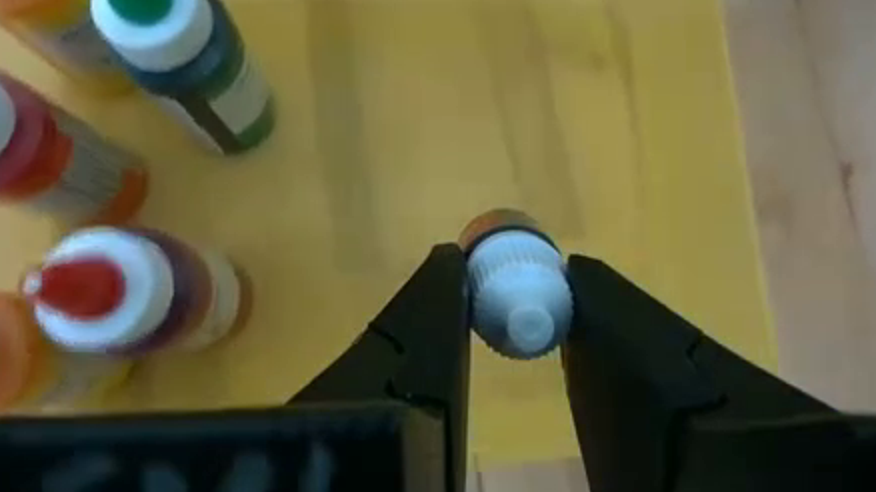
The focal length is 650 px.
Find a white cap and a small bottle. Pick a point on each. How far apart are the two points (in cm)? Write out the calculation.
White cap: pixel (523, 301), depth ≈ 8.8 cm
Small bottle: pixel (163, 21), depth ≈ 16.6 cm
Gap across the image ≈ 10.2 cm
Depth gap = 16.6 - 8.8 = 7.8 cm
Distance = √(gap across the image² + depth gap²) = √(10.2² + 7.8²) = 12.8 cm
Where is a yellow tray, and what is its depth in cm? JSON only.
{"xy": [483, 27], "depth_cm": 28.1}
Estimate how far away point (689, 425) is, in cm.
5.8
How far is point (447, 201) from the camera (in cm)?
26.2
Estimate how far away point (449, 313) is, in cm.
7.9
